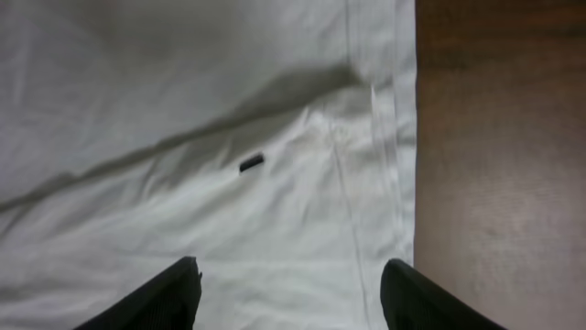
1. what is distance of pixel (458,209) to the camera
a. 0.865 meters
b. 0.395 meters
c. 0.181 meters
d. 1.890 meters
c
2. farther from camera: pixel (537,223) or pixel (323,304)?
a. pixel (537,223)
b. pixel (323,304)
b
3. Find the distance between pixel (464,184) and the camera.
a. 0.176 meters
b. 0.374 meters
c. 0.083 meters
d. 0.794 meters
a
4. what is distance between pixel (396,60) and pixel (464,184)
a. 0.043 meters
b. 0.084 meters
b
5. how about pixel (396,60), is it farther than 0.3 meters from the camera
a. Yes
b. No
b
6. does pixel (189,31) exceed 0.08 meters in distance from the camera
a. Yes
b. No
a
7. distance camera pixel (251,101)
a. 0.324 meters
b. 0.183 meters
b
